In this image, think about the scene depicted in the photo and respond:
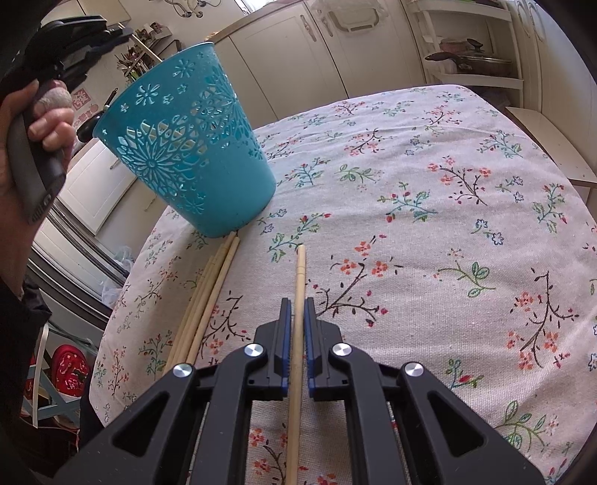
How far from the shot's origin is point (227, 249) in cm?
19.4

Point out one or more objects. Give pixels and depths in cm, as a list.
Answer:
- flowered tablecloth (429, 224): 12.7 cm
- basket (193, 149): 14.2 cm

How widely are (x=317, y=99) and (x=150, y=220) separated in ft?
3.603

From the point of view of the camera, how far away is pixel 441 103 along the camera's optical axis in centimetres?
20.2

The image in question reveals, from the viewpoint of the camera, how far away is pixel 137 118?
0.106 metres

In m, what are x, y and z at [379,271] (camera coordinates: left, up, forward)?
(-0.046, -0.012, 0.125)

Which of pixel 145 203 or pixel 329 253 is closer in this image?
pixel 329 253

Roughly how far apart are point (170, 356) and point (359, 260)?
0.500ft

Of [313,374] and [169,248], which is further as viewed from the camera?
[169,248]

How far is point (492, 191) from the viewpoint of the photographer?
11.5 centimetres

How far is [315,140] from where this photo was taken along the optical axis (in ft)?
0.833

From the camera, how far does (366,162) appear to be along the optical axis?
7.38 inches

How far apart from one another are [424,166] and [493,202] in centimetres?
6.5

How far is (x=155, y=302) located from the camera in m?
0.196

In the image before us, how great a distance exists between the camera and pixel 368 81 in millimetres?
753

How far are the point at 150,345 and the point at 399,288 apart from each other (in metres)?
0.205

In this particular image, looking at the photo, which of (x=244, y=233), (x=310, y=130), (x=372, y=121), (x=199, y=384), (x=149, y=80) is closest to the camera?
(x=199, y=384)

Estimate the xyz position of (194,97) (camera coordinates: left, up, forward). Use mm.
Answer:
(72, 105, 120)
